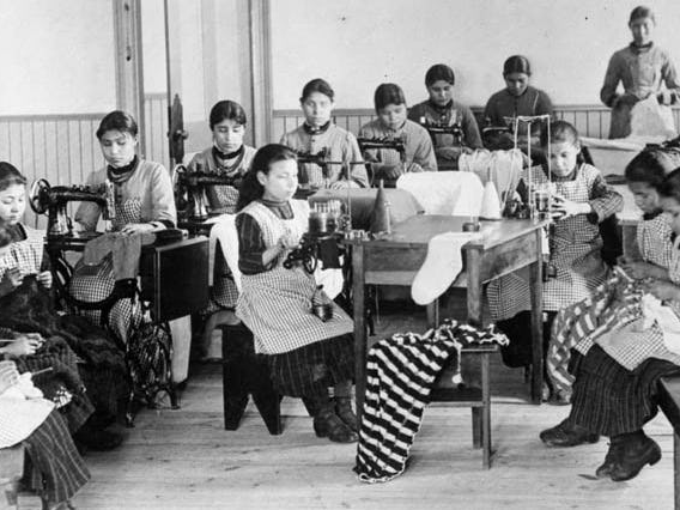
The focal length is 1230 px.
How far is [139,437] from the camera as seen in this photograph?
4868mm

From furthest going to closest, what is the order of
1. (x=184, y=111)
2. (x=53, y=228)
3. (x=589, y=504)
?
(x=184, y=111) → (x=53, y=228) → (x=589, y=504)

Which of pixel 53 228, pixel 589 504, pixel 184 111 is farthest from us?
pixel 184 111

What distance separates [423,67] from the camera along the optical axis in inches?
364

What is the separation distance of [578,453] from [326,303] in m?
1.11

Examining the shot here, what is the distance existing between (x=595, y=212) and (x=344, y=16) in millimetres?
4439

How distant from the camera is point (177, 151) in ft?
24.7

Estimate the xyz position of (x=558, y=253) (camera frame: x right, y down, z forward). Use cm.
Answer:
(97, -1, 542)

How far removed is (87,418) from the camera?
4496mm

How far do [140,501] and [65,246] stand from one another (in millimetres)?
1385

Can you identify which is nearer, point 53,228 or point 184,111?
point 53,228

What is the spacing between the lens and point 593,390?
13.9 ft

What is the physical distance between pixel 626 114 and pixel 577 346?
3.96 meters

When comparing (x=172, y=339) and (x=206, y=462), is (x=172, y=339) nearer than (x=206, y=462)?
No

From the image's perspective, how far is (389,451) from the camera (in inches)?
167

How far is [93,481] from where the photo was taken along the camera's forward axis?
433cm

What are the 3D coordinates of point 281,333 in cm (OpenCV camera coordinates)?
(-22, 30, 471)

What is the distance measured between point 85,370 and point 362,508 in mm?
1261

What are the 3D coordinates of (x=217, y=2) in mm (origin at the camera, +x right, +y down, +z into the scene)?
(-865, -1777, 8680)

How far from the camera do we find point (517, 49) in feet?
30.0

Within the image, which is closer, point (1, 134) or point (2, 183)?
point (2, 183)

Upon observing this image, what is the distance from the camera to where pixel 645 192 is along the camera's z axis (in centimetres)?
457

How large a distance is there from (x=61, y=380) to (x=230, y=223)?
1319 millimetres
